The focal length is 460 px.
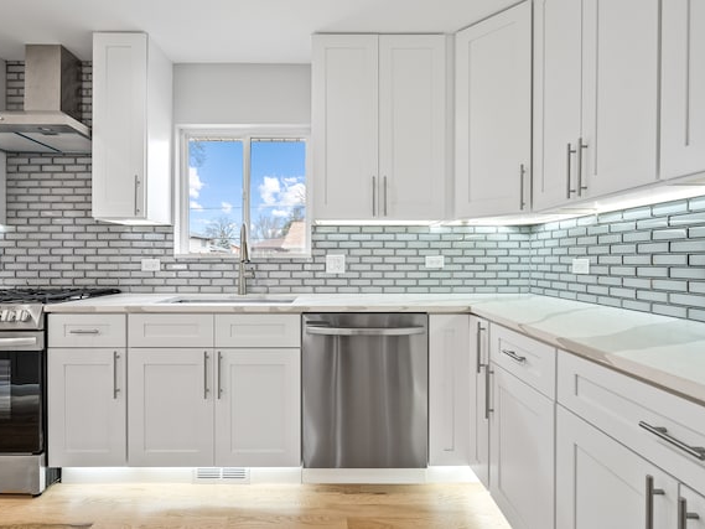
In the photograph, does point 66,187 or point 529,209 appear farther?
point 66,187

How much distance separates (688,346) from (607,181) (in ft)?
2.10

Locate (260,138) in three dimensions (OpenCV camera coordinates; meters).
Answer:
(-0.63, -0.86, 3.15)

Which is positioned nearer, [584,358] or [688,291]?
[584,358]

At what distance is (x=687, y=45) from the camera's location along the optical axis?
1289 millimetres

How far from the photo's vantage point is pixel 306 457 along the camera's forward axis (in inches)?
96.0

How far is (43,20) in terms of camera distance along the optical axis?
8.23 ft

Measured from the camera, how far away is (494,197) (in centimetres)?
247

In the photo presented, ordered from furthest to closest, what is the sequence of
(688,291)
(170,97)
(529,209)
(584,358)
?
(170,97) → (529,209) → (688,291) → (584,358)

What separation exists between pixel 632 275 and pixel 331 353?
1.44 metres

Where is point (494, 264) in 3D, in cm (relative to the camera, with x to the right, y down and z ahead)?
(93, 0, 306)

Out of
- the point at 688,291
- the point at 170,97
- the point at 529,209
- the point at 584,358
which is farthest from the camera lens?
the point at 170,97

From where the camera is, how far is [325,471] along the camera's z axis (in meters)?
2.50

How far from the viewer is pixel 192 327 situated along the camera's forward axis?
95.4 inches

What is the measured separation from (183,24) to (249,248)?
1374mm

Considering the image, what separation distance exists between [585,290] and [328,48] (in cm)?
192

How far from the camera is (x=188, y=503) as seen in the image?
232 centimetres

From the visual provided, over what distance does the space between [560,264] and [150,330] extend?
228 centimetres

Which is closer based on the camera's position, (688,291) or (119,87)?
(688,291)

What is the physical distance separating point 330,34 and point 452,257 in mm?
1548

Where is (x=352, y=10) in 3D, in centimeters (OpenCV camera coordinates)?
(0, -134, 244)

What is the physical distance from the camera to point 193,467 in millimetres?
2484

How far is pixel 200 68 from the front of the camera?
3.04 metres
